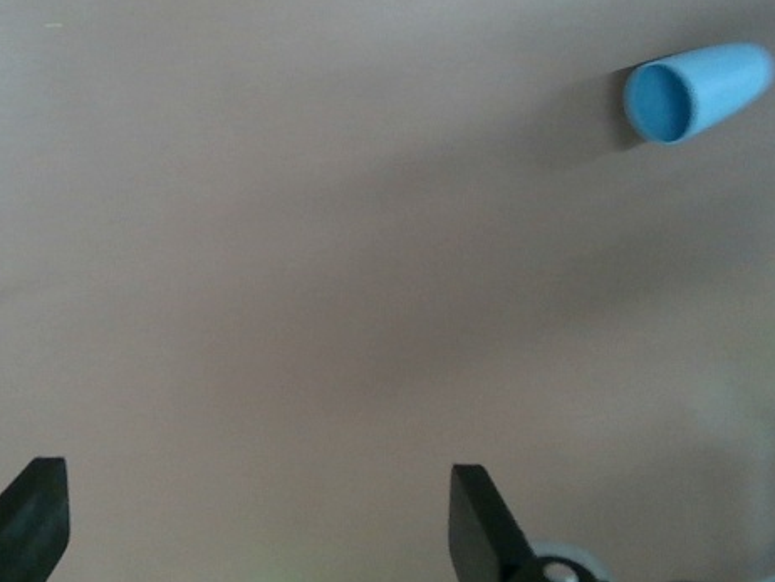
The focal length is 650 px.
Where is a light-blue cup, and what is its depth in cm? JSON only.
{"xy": [676, 96], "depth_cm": 62.4}
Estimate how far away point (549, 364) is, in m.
0.69
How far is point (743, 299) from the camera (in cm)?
73.9
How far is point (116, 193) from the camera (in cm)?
53.9
